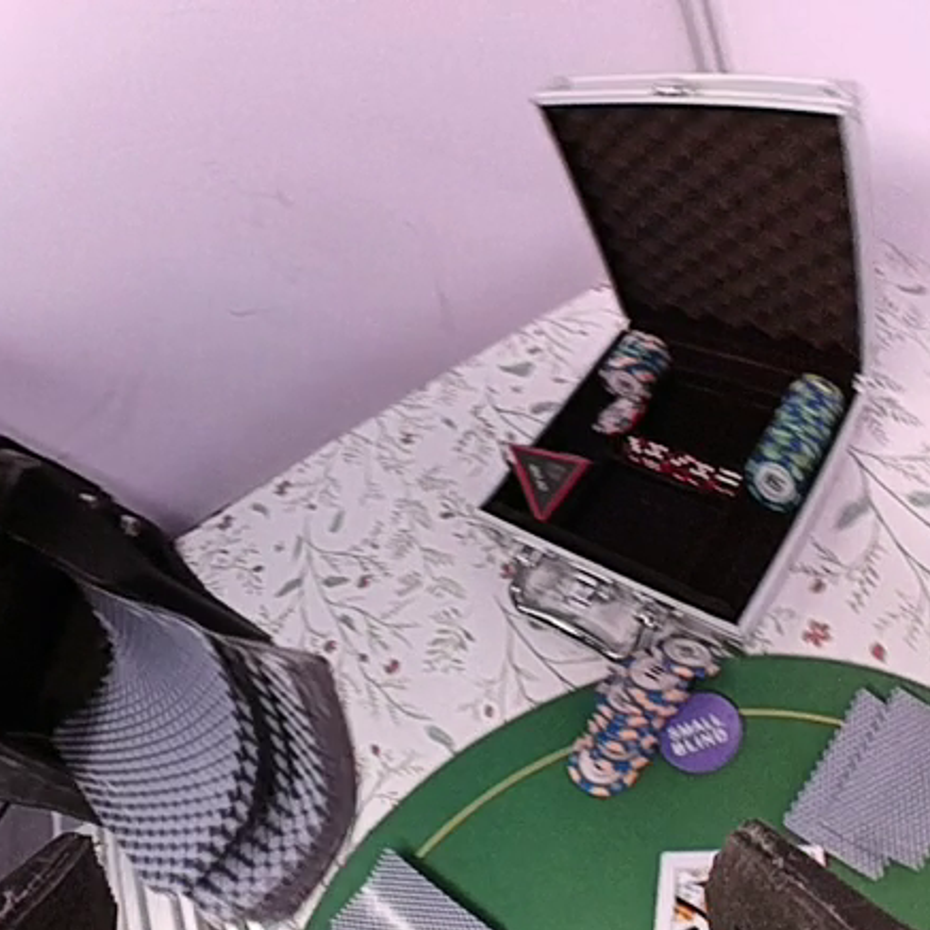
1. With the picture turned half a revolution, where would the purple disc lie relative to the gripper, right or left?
Left.
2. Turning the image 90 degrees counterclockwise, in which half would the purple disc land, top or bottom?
Top.
